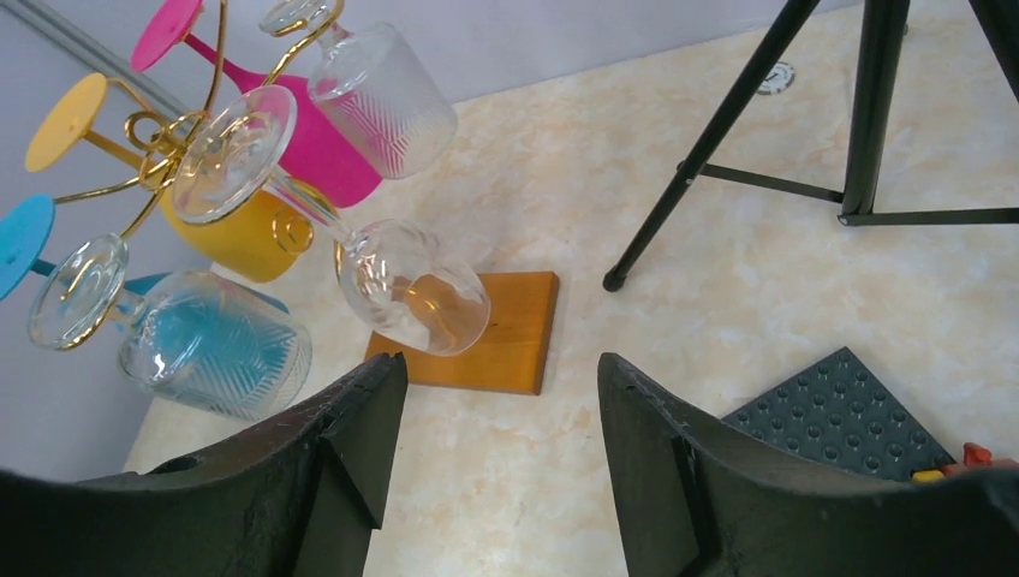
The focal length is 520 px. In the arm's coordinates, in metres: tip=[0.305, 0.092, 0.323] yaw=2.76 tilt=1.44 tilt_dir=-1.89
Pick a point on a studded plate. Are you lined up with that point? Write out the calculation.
Studded plate: pixel (829, 415)
Spot straight below the gripper: (690, 514)
Gap right in the picture ≈ 0.107 m
Gap up in the picture ≈ 0.053 m
Picture right, in the arm's axes = (cos(yaw), sin(yaw)) = (cos(2.76), sin(2.76)) = (-0.928, 0.372)
Picture up, in the arm's axes = (-sin(yaw), cos(yaw)) = (-0.372, -0.928)
Move = gap right × picture right + gap up × picture up = 0.107 × (-0.928, 0.372) + 0.053 × (-0.372, -0.928) = (-0.119, -0.009) m
Target = tip + move = (0.305, 0.092) + (-0.119, -0.009) = (0.186, 0.083) m
Distance to move = √((-0.119)² + (-0.009)²) = 0.119 m
Lined up (within 0.02 m)? 0.119 ≥ 0.02, so no
